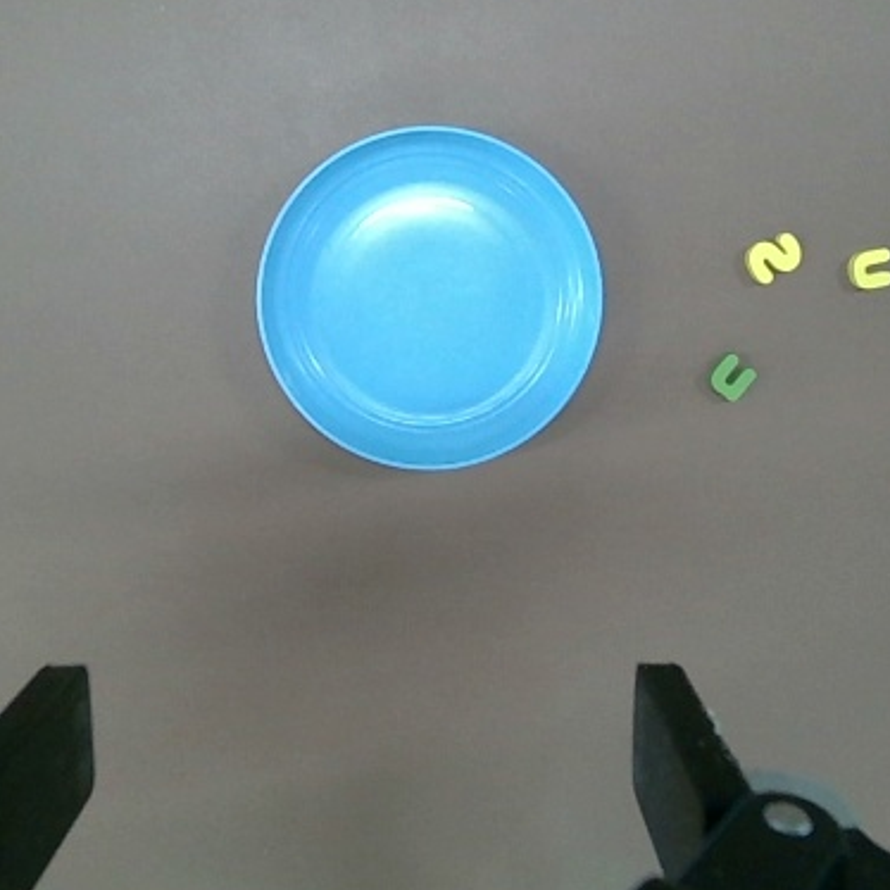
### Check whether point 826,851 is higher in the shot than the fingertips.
No.

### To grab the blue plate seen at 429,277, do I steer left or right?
Right.

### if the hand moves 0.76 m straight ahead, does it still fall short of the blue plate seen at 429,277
No.

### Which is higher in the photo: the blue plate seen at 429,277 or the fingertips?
The blue plate seen at 429,277.

